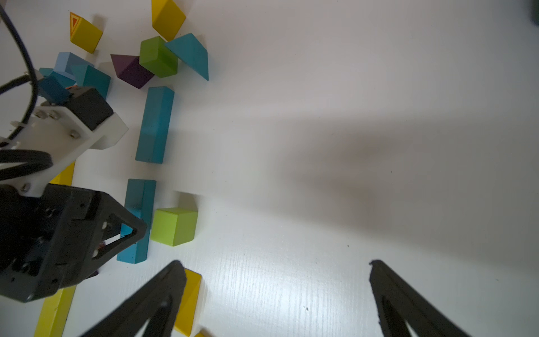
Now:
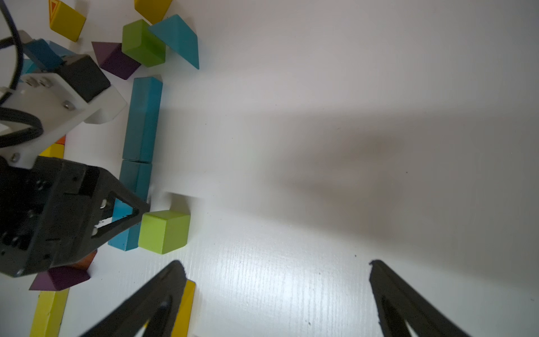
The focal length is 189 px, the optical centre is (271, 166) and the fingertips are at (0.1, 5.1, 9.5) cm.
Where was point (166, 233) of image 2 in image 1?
[177, 227]
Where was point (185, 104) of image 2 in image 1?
[195, 111]
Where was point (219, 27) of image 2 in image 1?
[228, 43]
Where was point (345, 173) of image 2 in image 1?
[340, 172]
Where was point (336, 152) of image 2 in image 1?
[332, 153]
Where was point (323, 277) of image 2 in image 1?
[319, 266]
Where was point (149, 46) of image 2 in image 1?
[164, 59]
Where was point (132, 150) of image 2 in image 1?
[145, 152]
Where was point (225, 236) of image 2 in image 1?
[230, 231]
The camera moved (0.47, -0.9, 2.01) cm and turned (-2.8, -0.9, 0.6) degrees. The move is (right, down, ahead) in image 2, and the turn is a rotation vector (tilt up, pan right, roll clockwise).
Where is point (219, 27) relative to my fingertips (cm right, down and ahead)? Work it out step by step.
In image 1: (228, 43)
Lens distortion: small
Without the rotation = (228, 43) rotated by (2.8, 0.9, -0.6) degrees = (228, 30)
Disparity in x = 228 - 219 = 9 px, too small to triangulate
Depth ~ 20.6 cm
Right of the camera ~ -5.6 cm
Down from the camera ~ -14.2 cm
From the fingertips = (right, down, depth) - fingertips = (-5.6, -14.2, 20.6) - (0.1, 5.1, 9.5) = (-5.7, -19.3, 11.1) cm
Would the fingertips close on that exact spot? no
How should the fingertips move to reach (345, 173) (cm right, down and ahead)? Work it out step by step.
In image 1: (340, 172)
Lens distortion: small
Without the rotation = (340, 172) rotated by (2.8, 0.9, -0.6) degrees = (343, 162)
Disparity in y = 162 - 173 = -11 px
Pixels from centre = 162 - 166 = -4 px
Depth = (focal length * move down - pixels from centre * move ahead) / disparity = (189 * (-0.9) - (-4) * 2.01) / (-11) = (-170.1 - (-8.04)) / (-11) = -162.06 / (-11) = 14.7 cm
Right of the camera = (x - centre x) * depth / focal length = (345 - 271) * 14.7 / 189 = 5.8 cm
Down from the camera = (y - centre y) * depth / focal length = (173 - 166) * 14.7 / 189 = 0.5 cm
From the fingertips = (right, down, depth) - fingertips = (5.8, 0.5, 14.7) - (0.1, 5.1, 9.5) = (5.7, -4.6, 5.2) cm
Would the fingertips close on that exact spot? no
